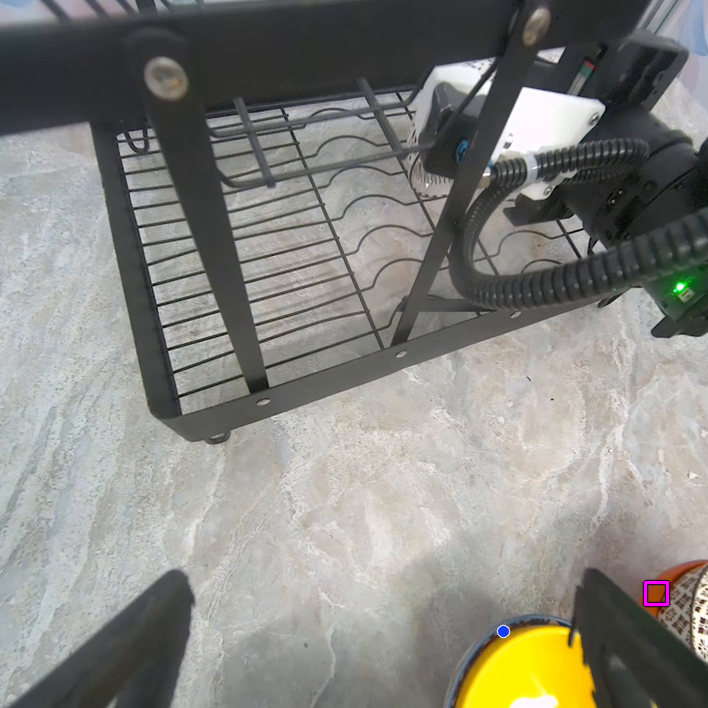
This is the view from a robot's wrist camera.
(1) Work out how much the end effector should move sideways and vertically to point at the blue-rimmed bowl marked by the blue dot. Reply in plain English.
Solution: Needs 6.9 cm right and 13.8 cm down to point at the blue-rimmed bowl marked by the blue dot.
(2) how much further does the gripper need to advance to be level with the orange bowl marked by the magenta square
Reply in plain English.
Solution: Close to 10.0 cm.
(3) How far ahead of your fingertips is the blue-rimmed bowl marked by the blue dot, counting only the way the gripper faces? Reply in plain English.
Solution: 7.4 cm more.
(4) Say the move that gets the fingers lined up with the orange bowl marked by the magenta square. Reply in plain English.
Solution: 17.5 cm right and 14.8 cm down should do it.
